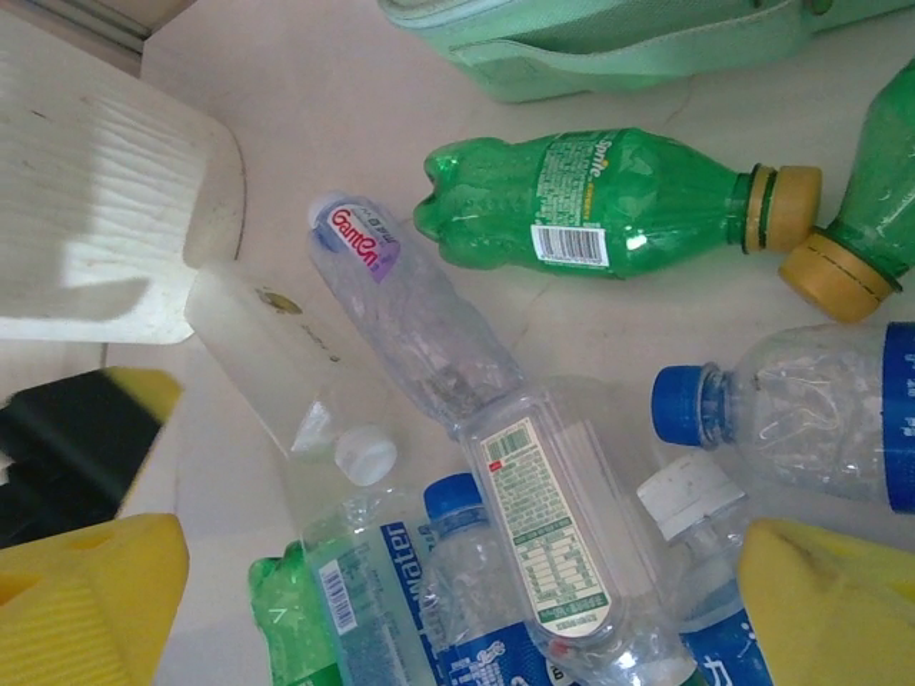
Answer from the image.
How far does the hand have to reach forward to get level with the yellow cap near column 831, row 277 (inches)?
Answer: 3.7 in
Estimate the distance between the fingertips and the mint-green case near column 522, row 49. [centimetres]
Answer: 21.1 cm
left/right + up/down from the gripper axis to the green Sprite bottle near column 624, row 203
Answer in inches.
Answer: 2.3 in right, 1.0 in up
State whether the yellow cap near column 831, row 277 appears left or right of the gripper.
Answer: Right
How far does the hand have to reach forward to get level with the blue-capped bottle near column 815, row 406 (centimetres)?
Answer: 7.0 cm
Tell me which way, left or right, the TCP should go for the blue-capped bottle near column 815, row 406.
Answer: Right
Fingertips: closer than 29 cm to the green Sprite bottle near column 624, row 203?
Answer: Yep
